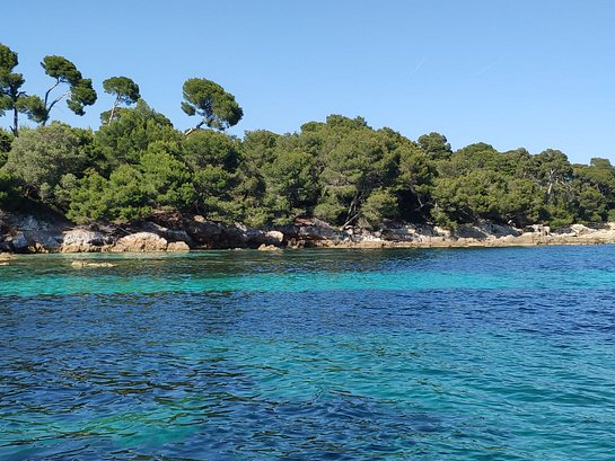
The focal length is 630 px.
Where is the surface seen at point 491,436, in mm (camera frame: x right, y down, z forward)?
(2590, 2927, 9109)

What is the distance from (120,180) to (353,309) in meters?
40.8

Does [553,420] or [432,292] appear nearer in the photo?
[553,420]

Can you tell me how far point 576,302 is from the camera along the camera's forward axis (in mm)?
26270

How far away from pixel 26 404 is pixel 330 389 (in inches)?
210

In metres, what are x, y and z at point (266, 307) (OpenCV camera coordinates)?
(-1.59, 2.96, 24.30)

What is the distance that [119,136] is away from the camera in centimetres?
6715

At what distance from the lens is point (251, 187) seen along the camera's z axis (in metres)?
72.2

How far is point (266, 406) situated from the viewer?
10573 millimetres

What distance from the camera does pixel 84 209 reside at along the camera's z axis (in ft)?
187

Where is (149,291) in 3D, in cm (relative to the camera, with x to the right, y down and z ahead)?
(-740, 286, 2927)

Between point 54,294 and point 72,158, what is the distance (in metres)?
35.9

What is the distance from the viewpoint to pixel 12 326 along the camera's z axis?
1889 centimetres

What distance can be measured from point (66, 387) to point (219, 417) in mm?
3705

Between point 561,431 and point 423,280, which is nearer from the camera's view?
point 561,431

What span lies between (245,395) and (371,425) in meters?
2.70

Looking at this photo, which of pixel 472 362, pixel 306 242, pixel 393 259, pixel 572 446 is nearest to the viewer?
pixel 572 446

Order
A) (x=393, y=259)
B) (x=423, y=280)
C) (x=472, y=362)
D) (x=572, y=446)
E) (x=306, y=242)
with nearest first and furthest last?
1. (x=572, y=446)
2. (x=472, y=362)
3. (x=423, y=280)
4. (x=393, y=259)
5. (x=306, y=242)

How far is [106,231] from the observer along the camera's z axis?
60.4m

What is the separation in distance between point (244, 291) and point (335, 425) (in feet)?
66.4

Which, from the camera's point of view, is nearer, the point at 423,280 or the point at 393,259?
the point at 423,280

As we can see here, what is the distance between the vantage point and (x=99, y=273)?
123ft

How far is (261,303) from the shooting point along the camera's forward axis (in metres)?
25.3
